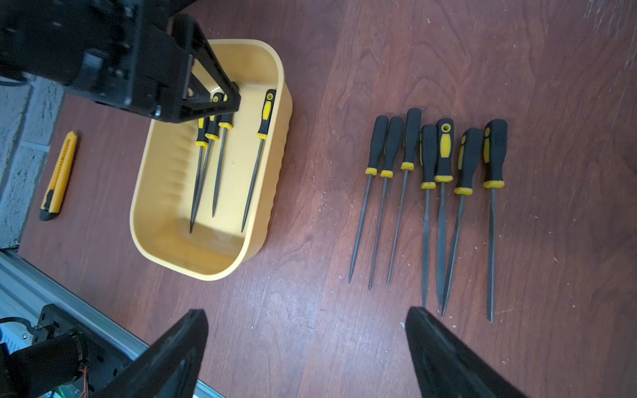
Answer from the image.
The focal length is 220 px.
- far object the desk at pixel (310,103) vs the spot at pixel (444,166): desk at pixel (310,103)
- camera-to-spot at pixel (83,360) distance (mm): 324
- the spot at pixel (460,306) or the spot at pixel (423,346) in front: spot at pixel (423,346)
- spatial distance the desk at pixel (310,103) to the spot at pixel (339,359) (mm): 279
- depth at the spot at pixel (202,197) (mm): 309
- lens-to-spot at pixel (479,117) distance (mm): 231
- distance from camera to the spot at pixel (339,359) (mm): 242
